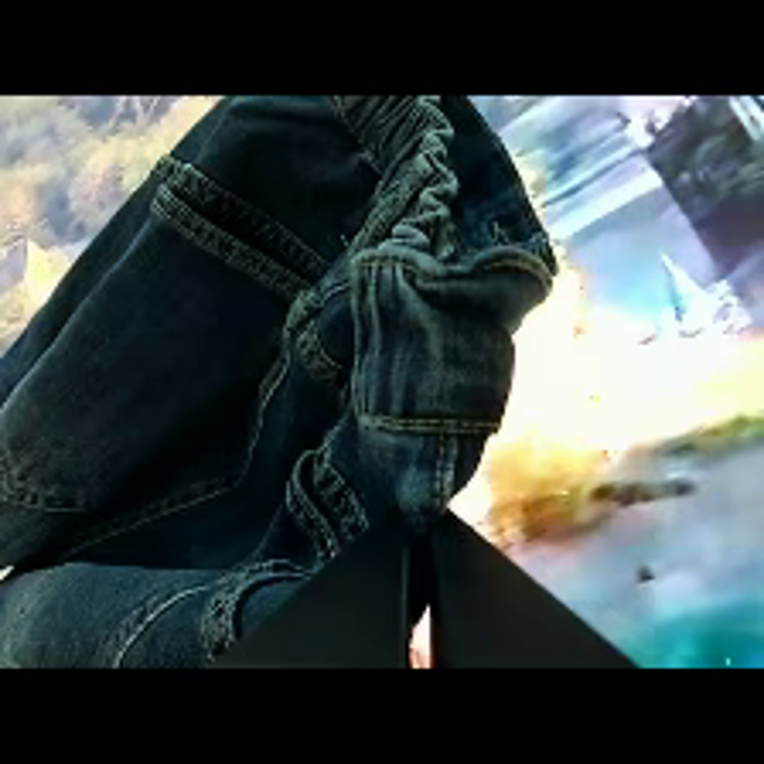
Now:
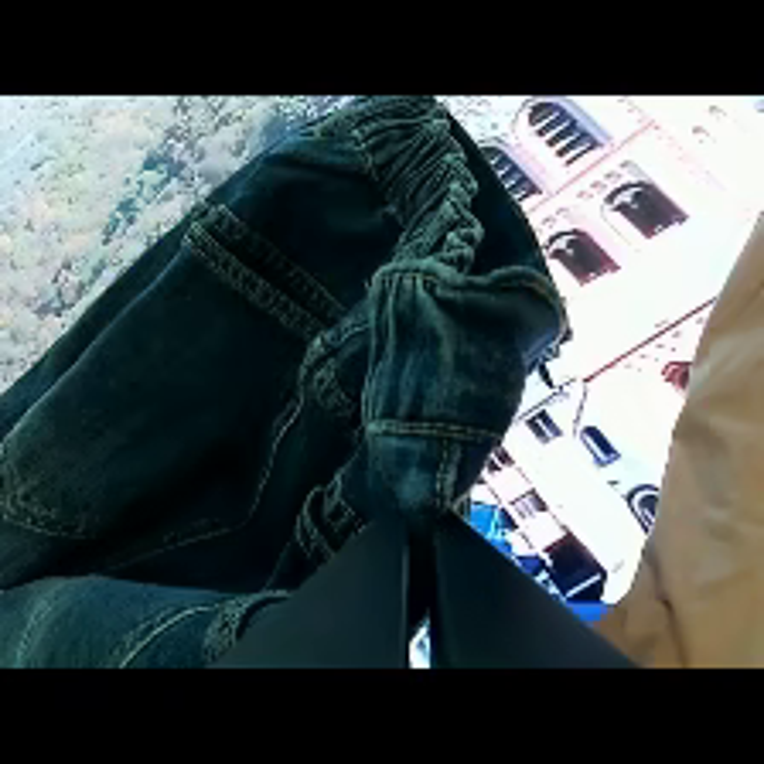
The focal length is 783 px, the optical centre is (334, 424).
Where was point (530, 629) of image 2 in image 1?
on the gripper
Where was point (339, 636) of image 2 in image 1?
on the gripper
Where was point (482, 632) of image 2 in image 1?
on the gripper
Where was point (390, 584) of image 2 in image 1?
on the gripper
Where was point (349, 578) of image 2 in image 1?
on the gripper
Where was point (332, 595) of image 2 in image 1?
on the gripper
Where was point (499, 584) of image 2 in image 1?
on the gripper
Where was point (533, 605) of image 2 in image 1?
on the gripper
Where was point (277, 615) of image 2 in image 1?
on the gripper
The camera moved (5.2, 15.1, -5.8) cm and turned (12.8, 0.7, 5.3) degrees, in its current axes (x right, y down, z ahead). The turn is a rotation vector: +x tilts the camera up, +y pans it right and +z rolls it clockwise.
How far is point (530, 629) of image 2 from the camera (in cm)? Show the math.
Same point in image 1: it moves with the camera, so can't triangulate
Estimated depth ≈ 10.7 cm
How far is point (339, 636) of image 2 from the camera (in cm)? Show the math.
Same point in image 1: it moves with the camera, so can't triangulate
Estimated depth ≈ 10.5 cm
